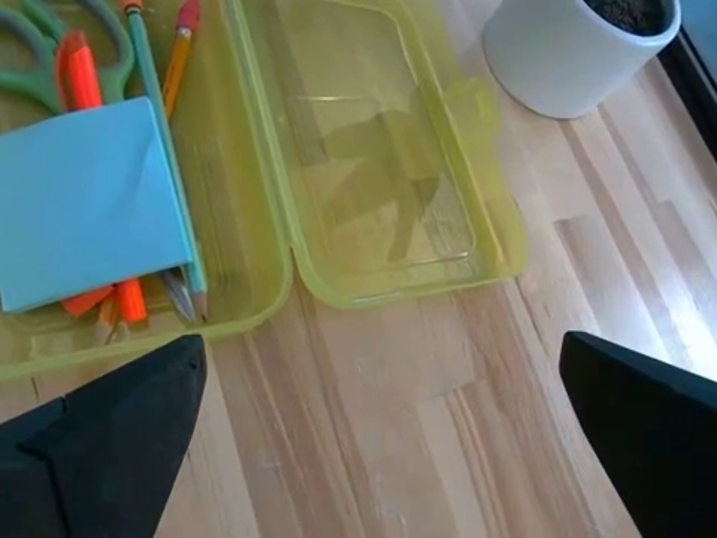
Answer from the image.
### In the tool frame, where vertically is the light-blue notepad at (84, 214) compared with the gripper's line of pointing, in centimetres? Tell me briefly.
Move 0.9 cm up.

### How far left/right must the TCP travel to sit in line with the yellow case at (336, 120), in centimetres? Tell me briefly.
Maybe 1.4 cm left.

### Calculate the gripper-frame translation, excluding approach, that aligns the gripper with the orange pen at (73, 59). I need it in centimetres. Tell me briefly.
13.4 cm left and 6.9 cm up, roughly.

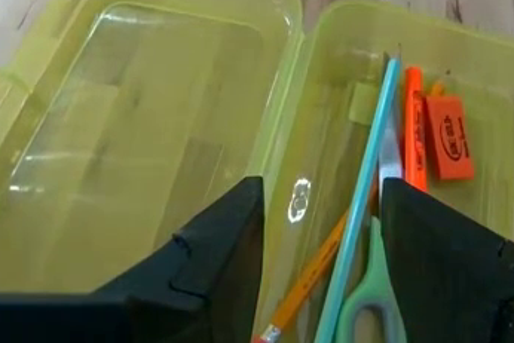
### In the tool frame, where vertically is the scissors at (370, 297) compared with the gripper's line of pointing, in centimetres? Tell me briefly.
Move 9.1 cm down.

### How far left/right must the TCP travel to sit in line with the scissors at (370, 297), in centimetres? Tell me briefly.
Maybe 2.6 cm right.

